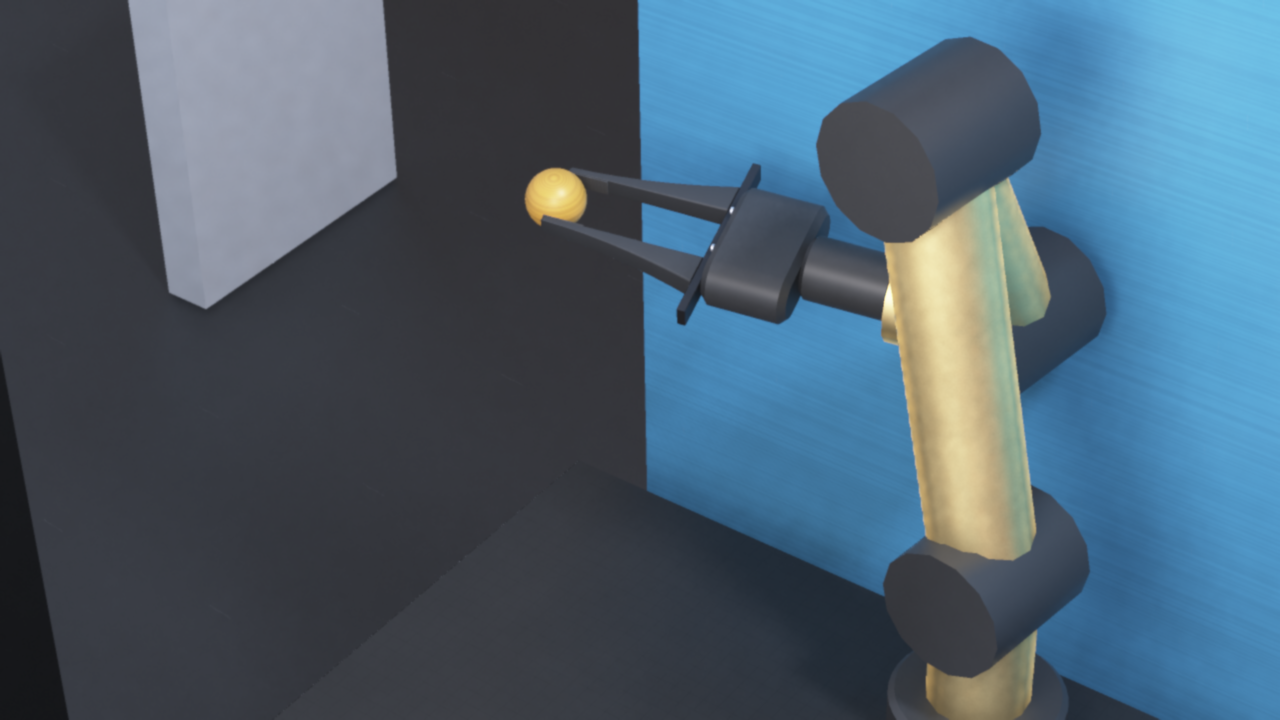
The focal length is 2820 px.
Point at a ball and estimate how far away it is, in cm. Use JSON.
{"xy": [556, 196], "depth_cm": 181.2}
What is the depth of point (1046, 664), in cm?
177.7
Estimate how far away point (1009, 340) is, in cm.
161.5
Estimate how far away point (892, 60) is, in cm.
178.1
